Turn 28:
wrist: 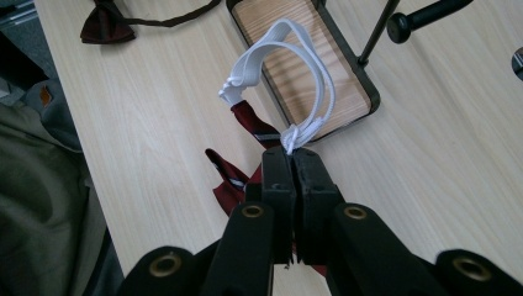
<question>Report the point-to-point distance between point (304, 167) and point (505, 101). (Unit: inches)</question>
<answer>13 inches</answer>
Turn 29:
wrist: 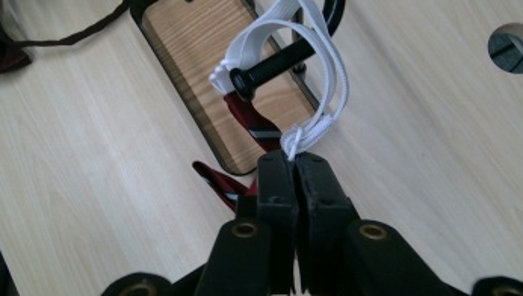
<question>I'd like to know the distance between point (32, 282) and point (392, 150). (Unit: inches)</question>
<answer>14 inches</answer>
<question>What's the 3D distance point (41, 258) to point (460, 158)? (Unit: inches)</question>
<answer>16 inches</answer>
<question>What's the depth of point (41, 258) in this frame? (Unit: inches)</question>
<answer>12 inches</answer>
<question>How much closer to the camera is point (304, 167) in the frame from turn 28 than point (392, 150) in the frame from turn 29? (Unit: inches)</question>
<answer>8 inches</answer>
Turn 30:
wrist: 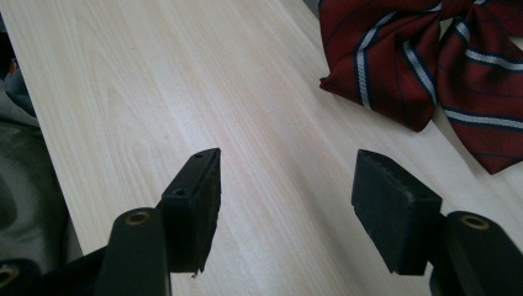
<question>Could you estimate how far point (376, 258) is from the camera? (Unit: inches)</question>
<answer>6 inches</answer>
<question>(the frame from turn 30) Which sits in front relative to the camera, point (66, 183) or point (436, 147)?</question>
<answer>Point (436, 147)</answer>
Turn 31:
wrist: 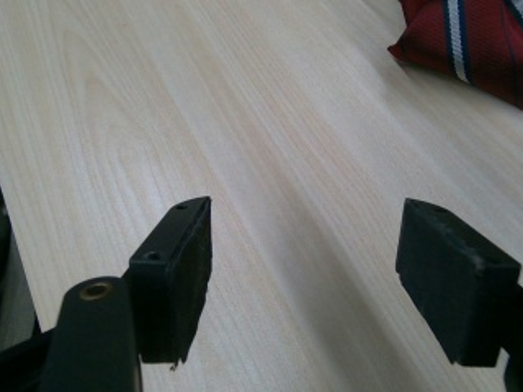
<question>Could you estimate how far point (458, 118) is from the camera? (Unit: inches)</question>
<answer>6 inches</answer>
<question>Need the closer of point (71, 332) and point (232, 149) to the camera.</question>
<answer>Point (71, 332)</answer>
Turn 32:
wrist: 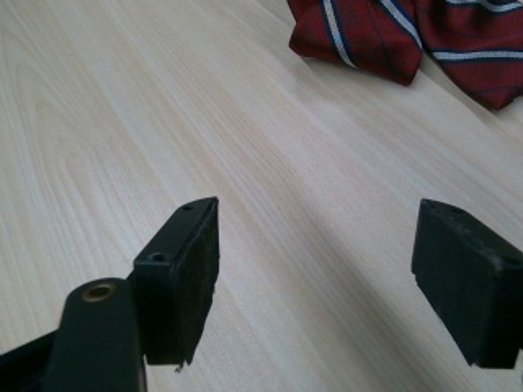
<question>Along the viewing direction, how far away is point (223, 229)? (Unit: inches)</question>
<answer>7 inches</answer>
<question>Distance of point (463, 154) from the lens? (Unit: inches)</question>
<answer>6 inches</answer>
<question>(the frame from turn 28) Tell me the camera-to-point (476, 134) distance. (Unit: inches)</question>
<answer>12 inches</answer>
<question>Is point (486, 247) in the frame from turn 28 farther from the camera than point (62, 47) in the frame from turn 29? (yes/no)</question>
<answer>No</answer>
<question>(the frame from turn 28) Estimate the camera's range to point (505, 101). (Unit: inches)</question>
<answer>12 inches</answer>
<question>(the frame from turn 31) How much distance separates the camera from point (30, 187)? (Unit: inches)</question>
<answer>8 inches</answer>
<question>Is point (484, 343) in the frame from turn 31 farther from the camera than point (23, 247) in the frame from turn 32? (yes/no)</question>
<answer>No</answer>
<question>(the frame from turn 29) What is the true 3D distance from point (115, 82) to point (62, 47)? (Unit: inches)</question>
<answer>3 inches</answer>
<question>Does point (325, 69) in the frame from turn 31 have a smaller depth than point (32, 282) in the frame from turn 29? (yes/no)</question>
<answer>Yes</answer>
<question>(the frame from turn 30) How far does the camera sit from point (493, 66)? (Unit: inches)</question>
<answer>6 inches</answer>
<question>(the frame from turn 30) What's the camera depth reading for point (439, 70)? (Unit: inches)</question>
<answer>6 inches</answer>
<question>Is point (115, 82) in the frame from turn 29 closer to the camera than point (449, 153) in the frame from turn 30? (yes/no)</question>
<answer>No</answer>
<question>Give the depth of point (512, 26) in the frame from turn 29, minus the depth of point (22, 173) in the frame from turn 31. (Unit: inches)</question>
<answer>5 inches</answer>
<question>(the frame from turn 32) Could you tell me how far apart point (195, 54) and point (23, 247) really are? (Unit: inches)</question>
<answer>6 inches</answer>
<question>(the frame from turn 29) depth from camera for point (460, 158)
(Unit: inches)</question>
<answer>12 inches</answer>
